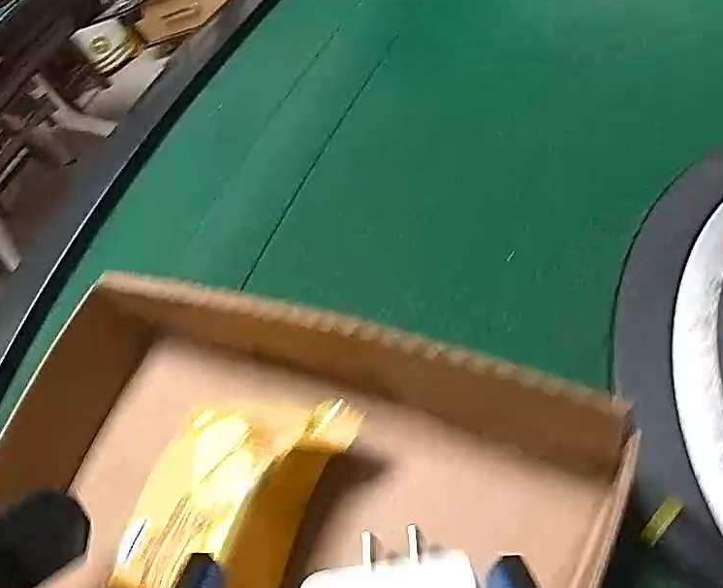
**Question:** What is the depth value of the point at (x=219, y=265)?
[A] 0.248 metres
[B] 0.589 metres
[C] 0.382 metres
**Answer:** A

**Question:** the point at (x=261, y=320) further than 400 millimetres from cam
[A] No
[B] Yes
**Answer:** A

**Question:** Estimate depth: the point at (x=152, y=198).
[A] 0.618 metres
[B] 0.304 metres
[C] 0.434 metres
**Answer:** B

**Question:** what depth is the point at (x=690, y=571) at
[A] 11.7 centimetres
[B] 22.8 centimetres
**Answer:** A

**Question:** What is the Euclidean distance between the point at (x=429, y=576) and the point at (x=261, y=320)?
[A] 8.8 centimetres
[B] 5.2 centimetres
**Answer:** A

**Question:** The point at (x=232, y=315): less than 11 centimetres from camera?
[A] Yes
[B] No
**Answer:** B

